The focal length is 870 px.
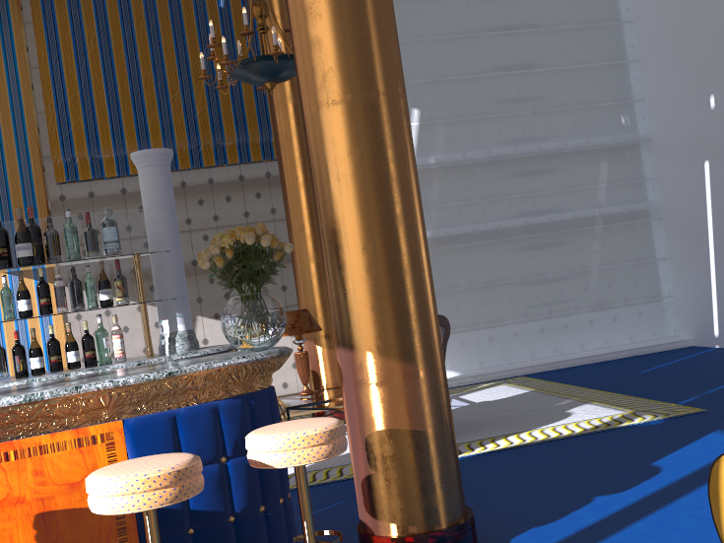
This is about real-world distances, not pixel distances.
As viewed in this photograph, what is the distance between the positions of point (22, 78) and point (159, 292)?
590 centimetres

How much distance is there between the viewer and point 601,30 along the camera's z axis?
35.7 ft

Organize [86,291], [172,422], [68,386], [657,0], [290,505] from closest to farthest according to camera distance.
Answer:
1. [68,386]
2. [172,422]
3. [290,505]
4. [86,291]
5. [657,0]

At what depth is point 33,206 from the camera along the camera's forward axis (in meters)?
9.59

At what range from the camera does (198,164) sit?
32.6 feet

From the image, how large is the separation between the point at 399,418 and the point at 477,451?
2507 mm

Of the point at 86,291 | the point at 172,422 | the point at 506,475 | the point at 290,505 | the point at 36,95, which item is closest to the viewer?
the point at 172,422

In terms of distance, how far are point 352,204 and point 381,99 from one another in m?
0.49

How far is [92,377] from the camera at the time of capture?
142 inches

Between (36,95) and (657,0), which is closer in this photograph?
(36,95)

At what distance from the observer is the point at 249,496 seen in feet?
12.0

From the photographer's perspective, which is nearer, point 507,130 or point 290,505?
point 290,505

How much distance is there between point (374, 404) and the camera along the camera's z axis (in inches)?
152

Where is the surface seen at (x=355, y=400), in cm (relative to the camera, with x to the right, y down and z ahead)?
(-3, 58, 393)

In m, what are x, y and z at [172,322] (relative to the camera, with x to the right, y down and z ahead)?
(-1.04, 0.28, 4.81)

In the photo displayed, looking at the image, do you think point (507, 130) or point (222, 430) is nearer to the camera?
point (222, 430)

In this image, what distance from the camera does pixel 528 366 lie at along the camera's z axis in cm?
1022

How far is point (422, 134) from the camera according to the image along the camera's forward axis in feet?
34.0

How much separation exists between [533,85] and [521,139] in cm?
69

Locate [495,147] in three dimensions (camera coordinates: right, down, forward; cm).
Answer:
(162, -150, 1055)

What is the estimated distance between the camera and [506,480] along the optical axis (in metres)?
5.28

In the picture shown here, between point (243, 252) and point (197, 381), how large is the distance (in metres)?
0.61

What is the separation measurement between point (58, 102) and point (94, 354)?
5.83 meters
